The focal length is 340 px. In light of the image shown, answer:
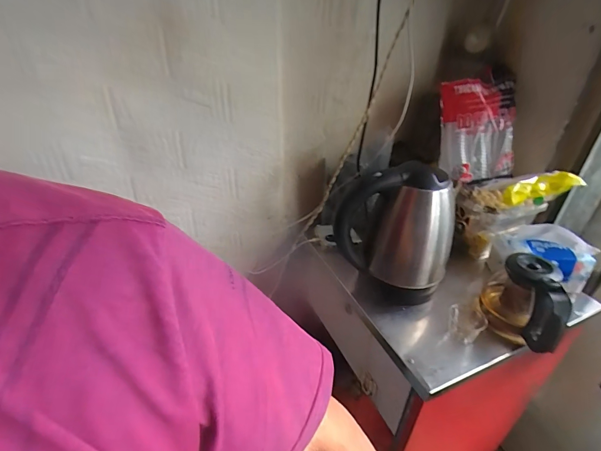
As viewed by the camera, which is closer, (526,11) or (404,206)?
(404,206)

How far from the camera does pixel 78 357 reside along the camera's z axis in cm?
13.9

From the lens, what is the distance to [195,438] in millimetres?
178

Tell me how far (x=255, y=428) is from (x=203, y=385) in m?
0.070

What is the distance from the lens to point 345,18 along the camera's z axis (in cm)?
56.8

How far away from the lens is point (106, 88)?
1.858ft

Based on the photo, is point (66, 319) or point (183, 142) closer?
point (66, 319)

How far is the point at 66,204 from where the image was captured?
0.496ft

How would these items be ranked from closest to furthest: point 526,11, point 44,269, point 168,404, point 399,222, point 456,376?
point 44,269 → point 168,404 → point 456,376 → point 399,222 → point 526,11

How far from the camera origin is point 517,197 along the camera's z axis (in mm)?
600

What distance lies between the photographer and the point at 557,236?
0.613 meters

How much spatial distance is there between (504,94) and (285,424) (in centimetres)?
70.4

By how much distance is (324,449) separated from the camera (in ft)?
0.964

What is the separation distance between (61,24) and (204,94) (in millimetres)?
221

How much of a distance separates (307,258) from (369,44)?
466 mm

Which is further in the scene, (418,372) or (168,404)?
(418,372)

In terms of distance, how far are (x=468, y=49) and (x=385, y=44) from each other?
236 millimetres

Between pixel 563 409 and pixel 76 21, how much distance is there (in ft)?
5.224

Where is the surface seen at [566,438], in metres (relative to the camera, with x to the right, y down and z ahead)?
(0.840, 0.673, 1.060)

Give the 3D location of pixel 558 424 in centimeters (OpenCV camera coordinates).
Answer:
(83.6, 64.5, 108.7)

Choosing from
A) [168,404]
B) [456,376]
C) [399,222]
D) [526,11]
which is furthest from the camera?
[526,11]

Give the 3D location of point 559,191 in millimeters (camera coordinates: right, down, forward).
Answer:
(490, -65, 634)

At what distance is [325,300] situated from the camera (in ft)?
2.604
